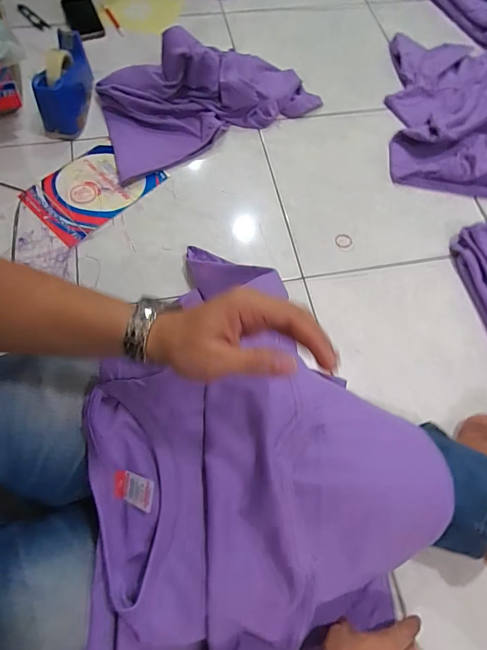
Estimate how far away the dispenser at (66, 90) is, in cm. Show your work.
Edge pixels: (72, 31), (54, 137)
True size ~ 22.2 cm
Size in the image = sqrt((72 - 54)**2 + (137 - 31)**2) = 108 px
Focal length ~ 370 px
Distance from the camera = focal length * true size / size in the image = 370 * 22.2 / 108 = 76.1 cm
